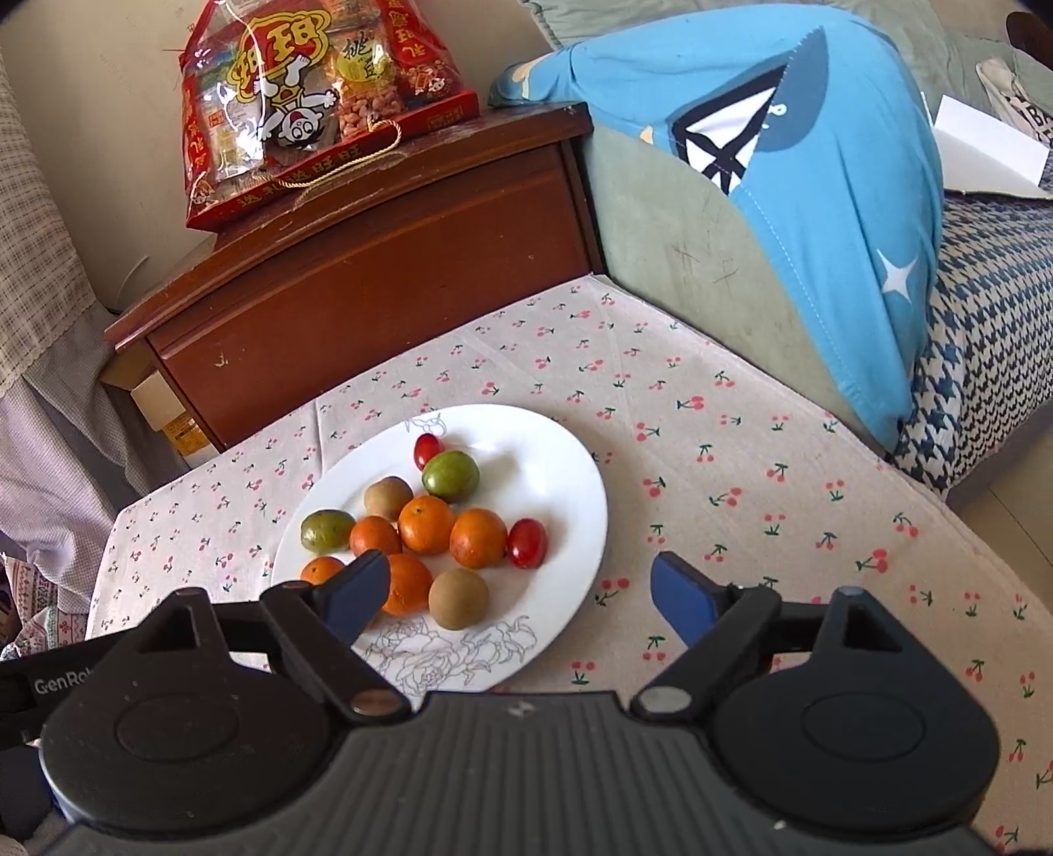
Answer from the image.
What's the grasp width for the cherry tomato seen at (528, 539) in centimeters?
2.0
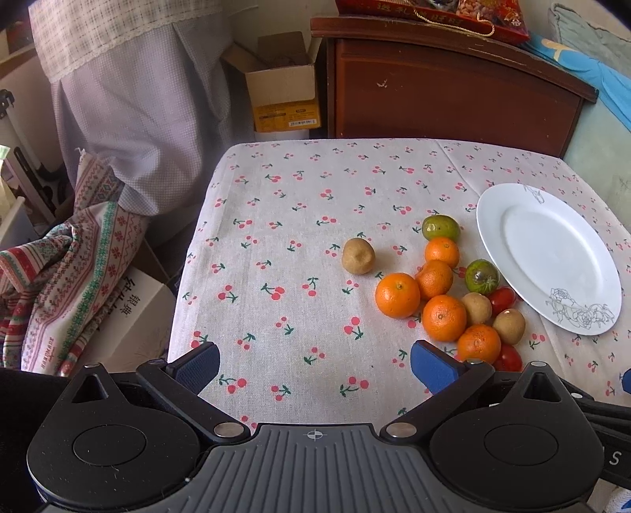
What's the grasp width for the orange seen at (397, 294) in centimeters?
3.2
